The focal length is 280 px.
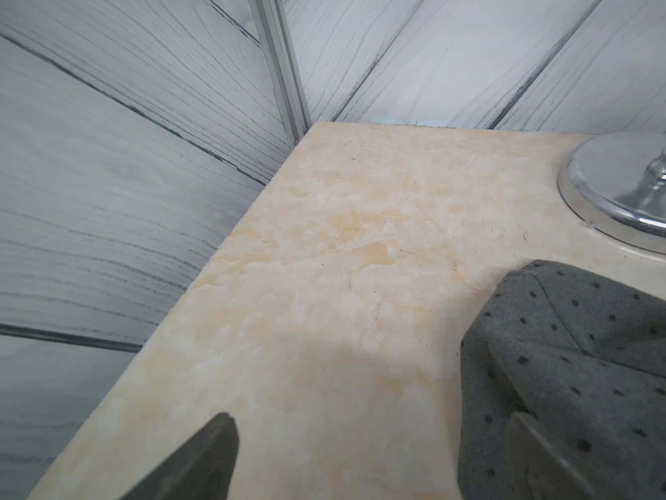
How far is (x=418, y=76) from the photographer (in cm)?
32.9

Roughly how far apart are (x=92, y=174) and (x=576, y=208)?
39.7cm

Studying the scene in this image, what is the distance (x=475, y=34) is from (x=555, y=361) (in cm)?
31.2

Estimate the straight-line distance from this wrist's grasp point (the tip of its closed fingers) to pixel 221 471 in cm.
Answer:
4.5

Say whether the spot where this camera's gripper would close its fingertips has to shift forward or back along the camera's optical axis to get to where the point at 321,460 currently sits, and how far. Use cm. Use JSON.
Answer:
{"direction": "forward", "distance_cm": 5.9}

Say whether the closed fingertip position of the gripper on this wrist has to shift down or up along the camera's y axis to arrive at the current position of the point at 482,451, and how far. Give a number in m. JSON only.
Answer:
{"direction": "down", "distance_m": 0.042}

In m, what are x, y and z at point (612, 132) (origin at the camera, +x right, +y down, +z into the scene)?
(0.309, -0.122, 0.283)

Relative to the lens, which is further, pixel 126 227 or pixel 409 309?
pixel 126 227

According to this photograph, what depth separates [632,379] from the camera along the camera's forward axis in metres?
0.119

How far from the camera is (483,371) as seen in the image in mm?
148

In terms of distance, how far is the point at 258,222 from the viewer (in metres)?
0.297

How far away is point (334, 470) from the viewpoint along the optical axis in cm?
14.7

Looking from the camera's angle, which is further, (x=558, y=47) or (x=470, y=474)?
(x=558, y=47)

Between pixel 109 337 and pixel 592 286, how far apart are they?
1.184 feet

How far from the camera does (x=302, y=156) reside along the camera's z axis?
14.64 inches

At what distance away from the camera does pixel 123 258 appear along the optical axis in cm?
25.2

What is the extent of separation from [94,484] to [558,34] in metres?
0.491

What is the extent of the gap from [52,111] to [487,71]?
1.265 ft

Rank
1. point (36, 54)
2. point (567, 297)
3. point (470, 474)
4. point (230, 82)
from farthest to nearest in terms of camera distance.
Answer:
1. point (230, 82)
2. point (36, 54)
3. point (567, 297)
4. point (470, 474)

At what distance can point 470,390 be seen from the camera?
5.89 inches

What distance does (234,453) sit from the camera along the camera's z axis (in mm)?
95

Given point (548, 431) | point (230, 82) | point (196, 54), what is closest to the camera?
point (548, 431)

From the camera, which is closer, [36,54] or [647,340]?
[647,340]

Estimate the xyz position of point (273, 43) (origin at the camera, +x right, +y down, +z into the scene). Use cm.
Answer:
(-6.7, -22.3, 34.2)

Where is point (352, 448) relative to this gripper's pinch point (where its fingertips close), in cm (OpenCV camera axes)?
(0.2, 5.0, 6.0)

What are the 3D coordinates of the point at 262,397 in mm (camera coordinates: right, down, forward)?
(-44, 88, 180)

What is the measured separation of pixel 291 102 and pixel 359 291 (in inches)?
10.76
